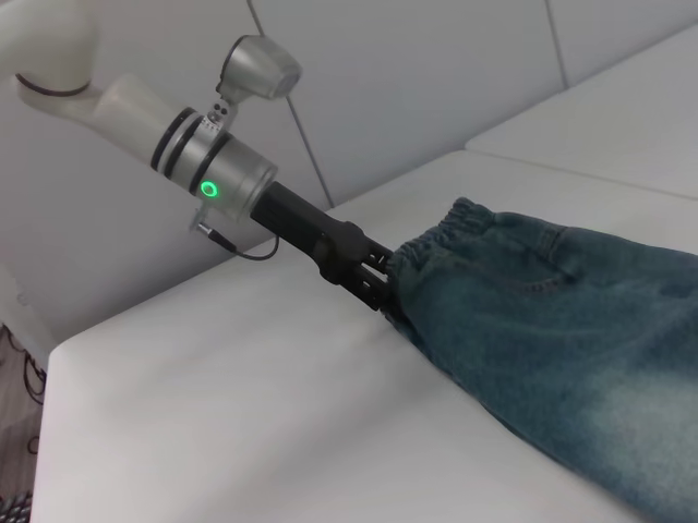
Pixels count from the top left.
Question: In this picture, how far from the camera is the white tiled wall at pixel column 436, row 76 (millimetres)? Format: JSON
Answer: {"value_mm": 867}

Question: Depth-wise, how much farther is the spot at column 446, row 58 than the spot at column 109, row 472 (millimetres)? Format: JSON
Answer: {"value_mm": 351}

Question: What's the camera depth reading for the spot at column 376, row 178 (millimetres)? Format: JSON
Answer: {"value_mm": 887}

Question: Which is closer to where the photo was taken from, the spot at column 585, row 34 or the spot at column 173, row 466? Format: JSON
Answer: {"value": "spot at column 173, row 466"}

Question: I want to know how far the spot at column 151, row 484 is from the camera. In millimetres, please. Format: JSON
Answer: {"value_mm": 478}

